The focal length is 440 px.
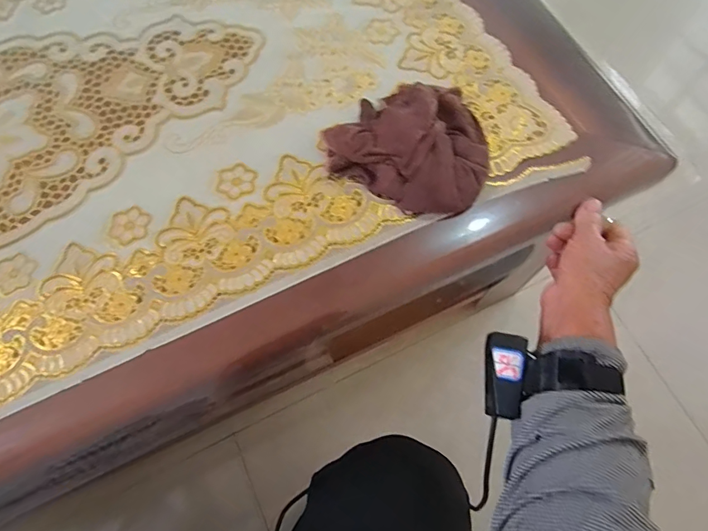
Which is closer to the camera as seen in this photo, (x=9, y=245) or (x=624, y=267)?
(x=624, y=267)

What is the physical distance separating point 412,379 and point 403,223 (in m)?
0.494

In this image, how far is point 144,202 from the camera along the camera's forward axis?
1.547 ft

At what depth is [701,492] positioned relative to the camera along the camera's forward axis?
79.6 cm

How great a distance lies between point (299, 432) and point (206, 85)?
2.091ft

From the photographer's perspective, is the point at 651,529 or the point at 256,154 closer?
the point at 651,529

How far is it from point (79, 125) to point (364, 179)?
1.094 ft

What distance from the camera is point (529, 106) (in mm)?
496

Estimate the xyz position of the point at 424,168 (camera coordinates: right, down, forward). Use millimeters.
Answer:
(71, -97, 437)

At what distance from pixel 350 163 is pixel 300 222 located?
0.080m

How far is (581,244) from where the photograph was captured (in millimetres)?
413

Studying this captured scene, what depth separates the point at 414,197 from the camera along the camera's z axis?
0.446m

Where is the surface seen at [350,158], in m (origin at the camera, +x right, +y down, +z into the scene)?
(-0.003, -0.111, 0.458)

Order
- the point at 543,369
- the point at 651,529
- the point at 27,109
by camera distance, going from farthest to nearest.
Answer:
the point at 27,109, the point at 543,369, the point at 651,529

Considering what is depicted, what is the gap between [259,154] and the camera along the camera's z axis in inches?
19.28

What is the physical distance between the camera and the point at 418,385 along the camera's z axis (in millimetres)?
854

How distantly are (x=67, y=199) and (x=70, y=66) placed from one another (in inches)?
7.38

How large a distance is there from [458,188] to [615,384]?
0.221m

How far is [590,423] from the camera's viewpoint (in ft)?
1.023

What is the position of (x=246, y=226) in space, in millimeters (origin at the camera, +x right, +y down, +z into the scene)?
(-110, -41, 458)

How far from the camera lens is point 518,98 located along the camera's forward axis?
1.644 feet

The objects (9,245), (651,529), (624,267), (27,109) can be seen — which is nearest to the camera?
(651,529)
